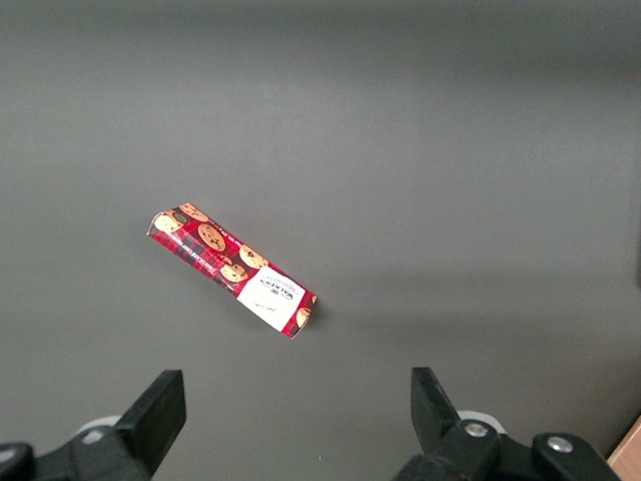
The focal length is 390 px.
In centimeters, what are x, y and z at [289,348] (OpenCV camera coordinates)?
(-5.0, 15.3, 58.1)

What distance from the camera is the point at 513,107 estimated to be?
0.519 meters

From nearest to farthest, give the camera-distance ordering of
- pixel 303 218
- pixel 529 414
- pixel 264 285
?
1. pixel 264 285
2. pixel 303 218
3. pixel 529 414

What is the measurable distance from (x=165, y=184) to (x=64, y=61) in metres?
0.204

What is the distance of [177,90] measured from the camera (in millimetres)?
519

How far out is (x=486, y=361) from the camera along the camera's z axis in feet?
1.917

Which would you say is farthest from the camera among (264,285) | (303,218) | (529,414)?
(529,414)

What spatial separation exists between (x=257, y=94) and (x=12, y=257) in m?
0.422

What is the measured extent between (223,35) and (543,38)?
41.7 cm

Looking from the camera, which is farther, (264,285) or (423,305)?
(423,305)

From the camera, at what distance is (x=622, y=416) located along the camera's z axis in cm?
60.1

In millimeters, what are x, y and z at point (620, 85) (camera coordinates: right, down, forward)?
(396, -213, 515)

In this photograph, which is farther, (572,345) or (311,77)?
(572,345)

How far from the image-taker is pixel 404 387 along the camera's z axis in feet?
2.005

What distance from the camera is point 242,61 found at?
512 mm

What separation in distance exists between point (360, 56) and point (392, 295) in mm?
329

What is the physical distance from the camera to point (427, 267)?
55.7 cm

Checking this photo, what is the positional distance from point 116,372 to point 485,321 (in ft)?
1.837

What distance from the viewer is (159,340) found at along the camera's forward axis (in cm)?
57.7

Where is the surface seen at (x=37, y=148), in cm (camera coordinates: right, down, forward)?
(-39.4, -13.4, 53.3)

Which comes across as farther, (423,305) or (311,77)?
(423,305)

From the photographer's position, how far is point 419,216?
0.545m

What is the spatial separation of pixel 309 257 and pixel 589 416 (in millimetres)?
503
